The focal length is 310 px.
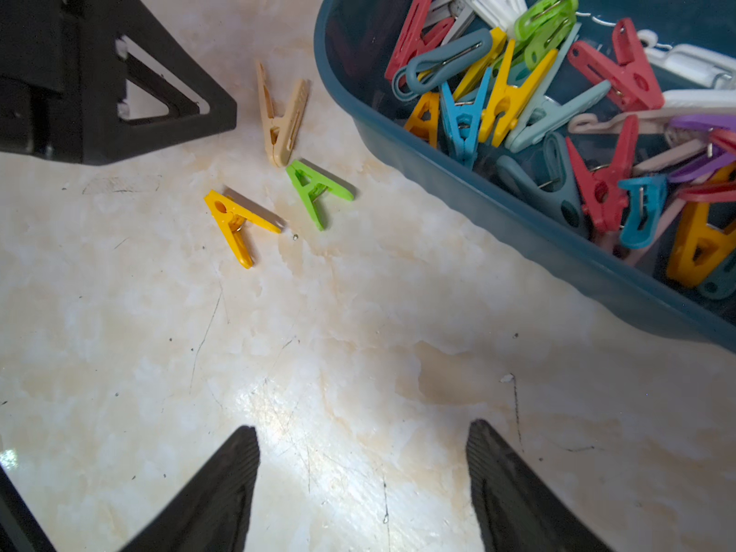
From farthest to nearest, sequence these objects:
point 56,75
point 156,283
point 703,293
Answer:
1. point 156,283
2. point 703,293
3. point 56,75

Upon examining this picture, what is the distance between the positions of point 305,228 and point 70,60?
0.12 meters

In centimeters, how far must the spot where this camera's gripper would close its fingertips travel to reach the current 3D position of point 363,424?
8.2

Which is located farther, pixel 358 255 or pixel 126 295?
pixel 126 295

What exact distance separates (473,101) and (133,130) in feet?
0.56

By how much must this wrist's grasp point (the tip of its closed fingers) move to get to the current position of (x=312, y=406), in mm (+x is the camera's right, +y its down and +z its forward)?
(-31, 21, 83)

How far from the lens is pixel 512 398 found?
16.3 centimetres

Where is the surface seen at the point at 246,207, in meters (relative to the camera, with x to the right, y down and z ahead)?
(-0.084, -0.044, 0.210)

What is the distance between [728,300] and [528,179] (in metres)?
0.11

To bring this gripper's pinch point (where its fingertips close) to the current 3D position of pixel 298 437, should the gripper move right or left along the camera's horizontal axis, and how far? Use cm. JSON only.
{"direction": "left", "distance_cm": 3.9}

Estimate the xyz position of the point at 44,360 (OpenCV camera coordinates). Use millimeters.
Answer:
(-228, 56, 216)

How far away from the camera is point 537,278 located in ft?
0.56

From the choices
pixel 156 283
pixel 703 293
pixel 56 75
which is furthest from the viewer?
pixel 156 283

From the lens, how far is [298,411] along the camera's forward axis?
0.591 feet

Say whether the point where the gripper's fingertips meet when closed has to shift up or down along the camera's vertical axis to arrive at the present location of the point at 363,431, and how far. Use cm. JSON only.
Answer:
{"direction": "down", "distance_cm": 3.1}

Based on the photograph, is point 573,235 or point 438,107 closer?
point 573,235

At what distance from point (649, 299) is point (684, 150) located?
4.10 inches

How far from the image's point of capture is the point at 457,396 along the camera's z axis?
168 millimetres

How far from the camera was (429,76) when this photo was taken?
0.548ft

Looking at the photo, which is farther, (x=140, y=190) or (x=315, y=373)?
(x=140, y=190)

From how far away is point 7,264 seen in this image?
0.24 m

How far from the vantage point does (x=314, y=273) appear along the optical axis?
7.62 inches

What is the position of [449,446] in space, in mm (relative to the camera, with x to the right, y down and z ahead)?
(42, 83, 164)

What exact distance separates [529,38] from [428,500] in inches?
9.69

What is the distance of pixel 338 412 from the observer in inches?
6.94

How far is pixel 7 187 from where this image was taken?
25.1cm

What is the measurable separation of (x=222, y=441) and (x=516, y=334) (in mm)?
179
